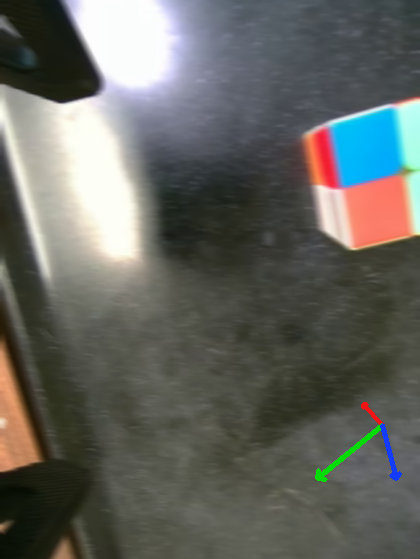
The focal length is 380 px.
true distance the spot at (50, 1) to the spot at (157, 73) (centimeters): 11.9
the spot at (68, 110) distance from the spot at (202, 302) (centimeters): 11.7
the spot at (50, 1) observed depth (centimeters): 7.0
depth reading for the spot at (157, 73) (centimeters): 18.0
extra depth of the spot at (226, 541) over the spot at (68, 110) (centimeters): 6.4
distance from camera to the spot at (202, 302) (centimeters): 20.8
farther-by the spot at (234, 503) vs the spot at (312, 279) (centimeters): 3.8
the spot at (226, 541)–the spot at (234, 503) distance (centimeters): 3.1
